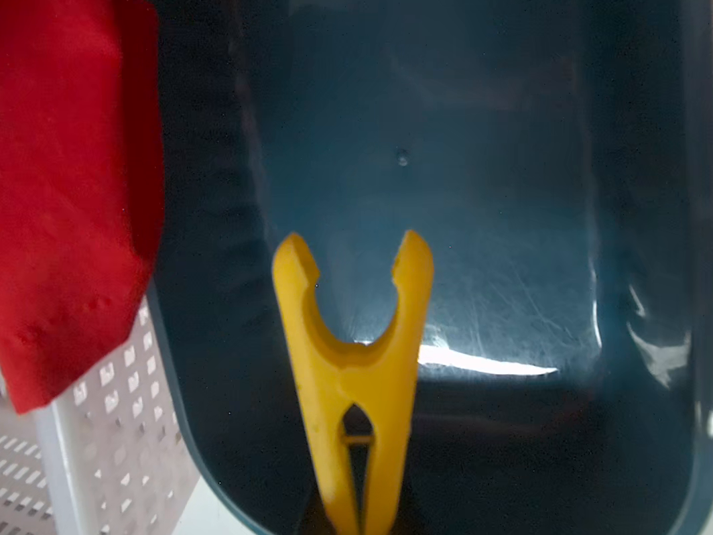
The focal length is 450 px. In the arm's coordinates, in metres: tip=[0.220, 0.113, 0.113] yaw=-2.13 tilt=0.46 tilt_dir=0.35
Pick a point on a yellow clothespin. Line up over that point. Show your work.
Yellow clothespin: at (353, 373)
Going straight down, the gripper lands at: (449, 333)
Offset right in the image ≈ 0.003 m
Offset up in the image ≈ 0.033 m (as if seen from straight overhead; perspective puts the point's pixel below the landing spot)
Image right, in the arm's axes = (cos(yaw), sin(yaw)) = (cos(-2.13), sin(-2.13)) = (-0.531, -0.848)
Image up, in the arm's axes = (-sin(yaw), cos(yaw)) = (0.848, -0.531)
Move = offset right × image right + offset up × image up = 0.003 × (-0.531, -0.848) + 0.033 × (0.848, -0.531) = (0.026, -0.020) m
Goal = tip + move = (0.220, 0.113) + (0.026, -0.020) = (0.246, 0.093) m
Distance to move = √(0.026² + (-0.020)²) = 0.033 m
Lined up already (within 0.02 m)? 0.033 ≥ 0.02, so no
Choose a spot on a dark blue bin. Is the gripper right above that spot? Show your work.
Dark blue bin: at (705, 261)
Going straight down, the gripper lands at: (449, 333)
Offset right in the image ≈ 0.065 m
Offset up in the image ≈ 0.047 m
Image right, in the arm's axes = (cos(yaw), sin(yaw)) = (cos(-2.13), sin(-2.13)) = (-0.531, -0.848)
Image up, in the arm's axes = (-sin(yaw), cos(yaw)) = (0.848, -0.531)
Move = offset right × image right + offset up × image up = 0.065 × (-0.531, -0.848) + 0.047 × (0.848, -0.531) = (0.005, -0.080) m
Goal = tip + move = (0.220, 0.113) + (0.005, -0.080) = (0.225, 0.033) m
Distance to move = √(0.005² + (-0.080)²) = 0.080 m
Lined up (within 0.02 m)? 0.080 ≥ 0.02, so no
